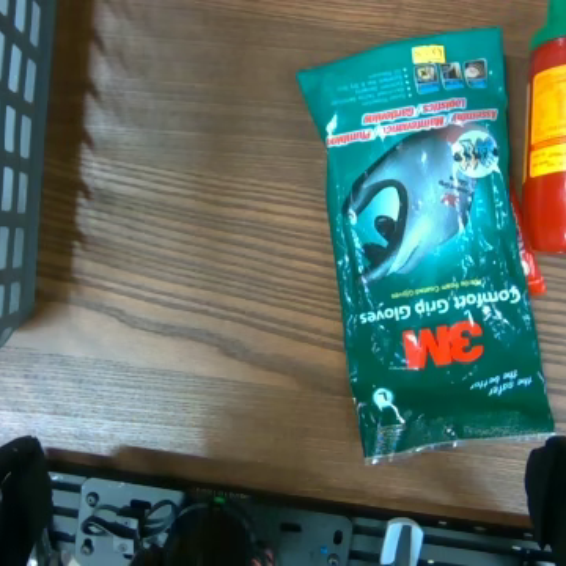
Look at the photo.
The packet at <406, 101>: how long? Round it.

About 28 cm.

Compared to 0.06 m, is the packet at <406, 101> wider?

Yes

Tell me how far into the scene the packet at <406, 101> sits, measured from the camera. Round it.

Depth: 34 cm.

